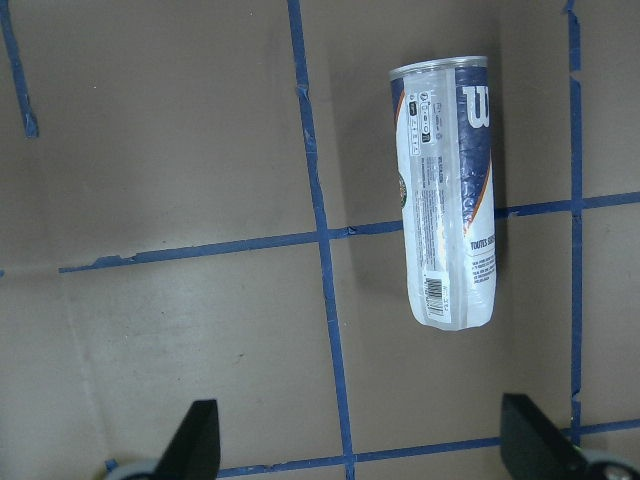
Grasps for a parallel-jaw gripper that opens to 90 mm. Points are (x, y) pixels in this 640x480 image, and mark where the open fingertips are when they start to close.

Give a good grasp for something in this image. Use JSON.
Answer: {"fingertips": [[390, 204], [498, 191]]}

